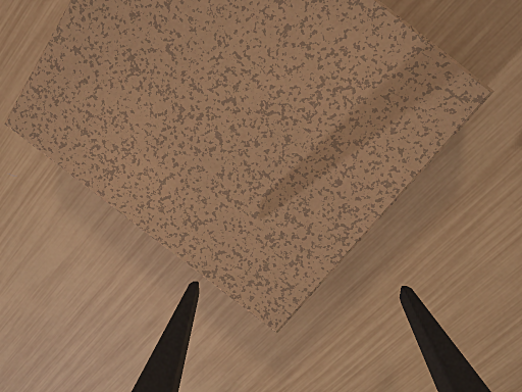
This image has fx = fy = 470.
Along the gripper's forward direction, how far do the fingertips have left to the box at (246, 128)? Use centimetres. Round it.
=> 2 centimetres
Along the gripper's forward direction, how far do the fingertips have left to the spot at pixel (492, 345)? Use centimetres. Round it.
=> 2 centimetres
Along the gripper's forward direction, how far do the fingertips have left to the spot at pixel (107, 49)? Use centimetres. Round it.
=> 3 centimetres
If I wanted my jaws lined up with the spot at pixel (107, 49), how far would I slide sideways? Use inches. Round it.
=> Left by 2 inches
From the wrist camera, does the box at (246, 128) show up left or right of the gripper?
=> Left
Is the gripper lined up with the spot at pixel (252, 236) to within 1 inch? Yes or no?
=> Yes
